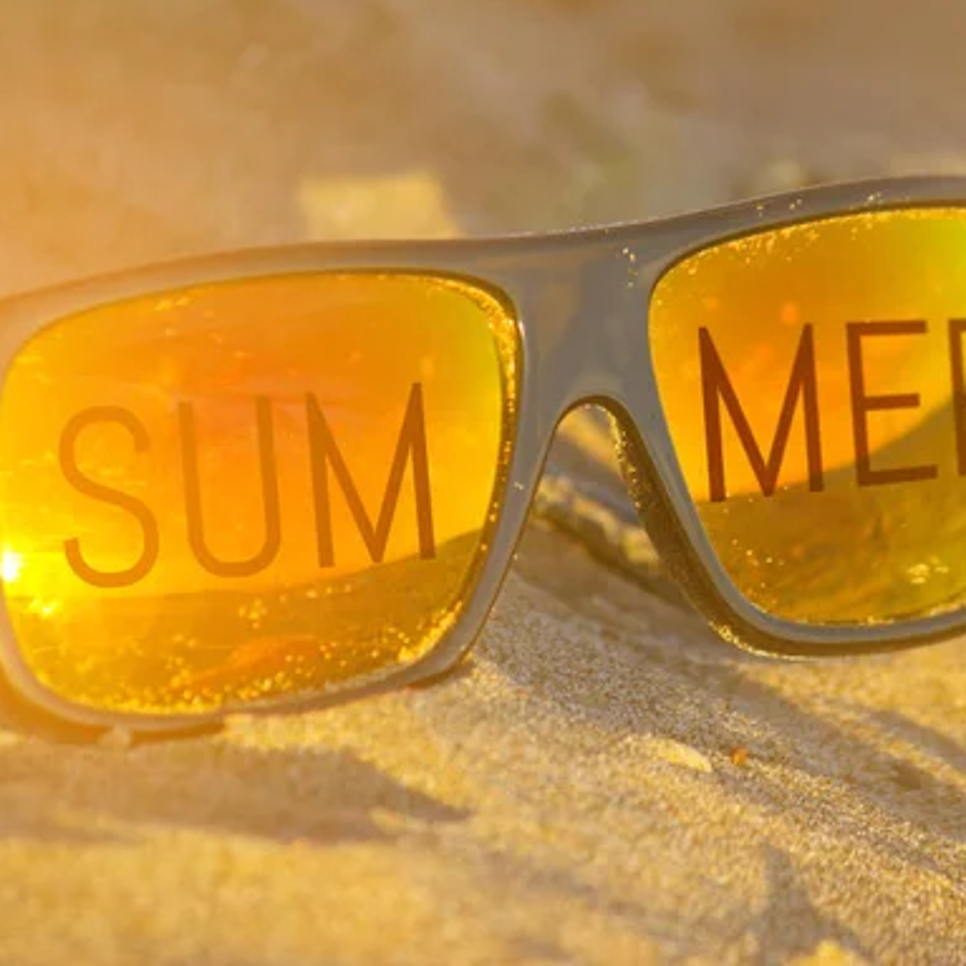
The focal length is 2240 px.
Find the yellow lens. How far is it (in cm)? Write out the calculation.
Pixel: (248, 485)
Edges: (6, 586), (515, 364)
Apparent size = sqrt((515 - 6)**2 + (586 - 364)**2) = 555 px
Real size ~ 6.5 cm
Distance = focal length * real size / apparent size = 2240 * 6.5 / 555 = 26.2 cm
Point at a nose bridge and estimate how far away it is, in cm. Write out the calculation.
Pixel: (586, 331)
Edges: (548, 432), (609, 243)
Apparent size = sqrt((609 - 548)**2 + (432 - 243)**2) = 199 px
Real size ~ 2.5 cm
Distance = focal length * real size / apparent size = 2240 * 2.5 / 199 = 28.1 cm
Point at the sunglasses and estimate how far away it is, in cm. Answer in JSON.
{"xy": [445, 412], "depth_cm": 27.2}
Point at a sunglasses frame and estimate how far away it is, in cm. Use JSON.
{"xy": [556, 379], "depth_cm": 27.5}
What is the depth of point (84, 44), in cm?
34.4
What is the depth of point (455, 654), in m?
0.263
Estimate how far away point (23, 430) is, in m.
0.249
